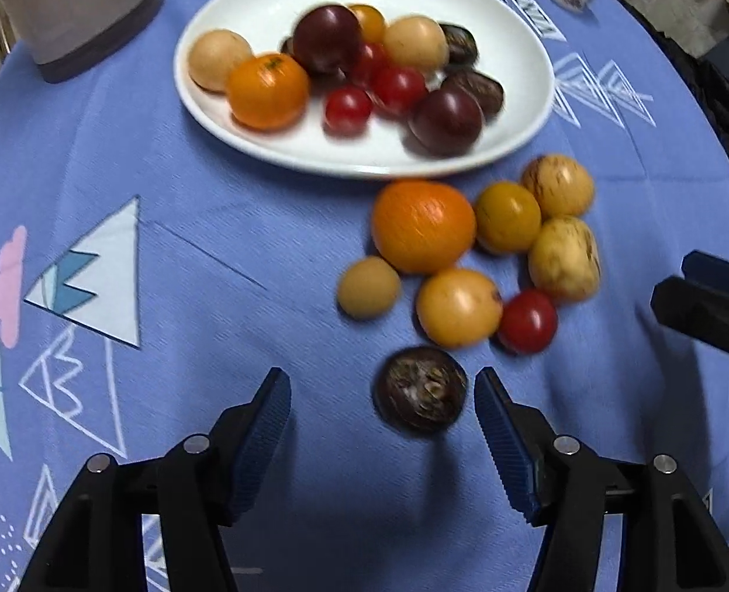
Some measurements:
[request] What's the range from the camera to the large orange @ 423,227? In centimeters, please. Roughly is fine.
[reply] 14 centimeters
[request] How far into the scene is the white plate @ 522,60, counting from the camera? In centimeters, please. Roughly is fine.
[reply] 21 centimeters
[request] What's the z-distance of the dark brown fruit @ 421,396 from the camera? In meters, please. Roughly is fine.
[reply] 0.15 meters
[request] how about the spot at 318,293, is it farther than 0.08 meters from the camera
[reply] yes
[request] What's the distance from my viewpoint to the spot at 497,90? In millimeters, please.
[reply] 186 millimeters
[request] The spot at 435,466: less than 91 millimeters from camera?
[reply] no
